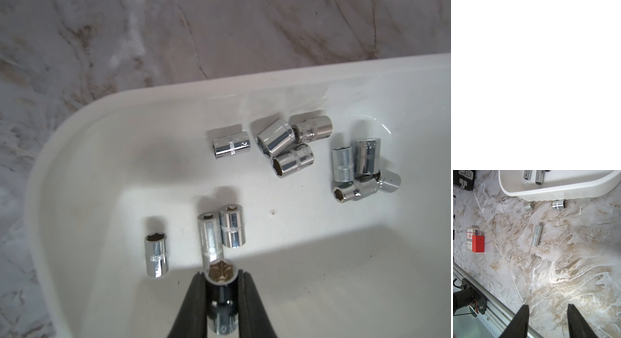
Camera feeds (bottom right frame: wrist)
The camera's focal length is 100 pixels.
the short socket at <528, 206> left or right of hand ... Left.
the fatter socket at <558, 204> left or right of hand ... Right.
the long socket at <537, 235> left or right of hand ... Left.
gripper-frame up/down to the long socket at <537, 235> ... 0.023 metres up.
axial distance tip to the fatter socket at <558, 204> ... 0.164 metres.
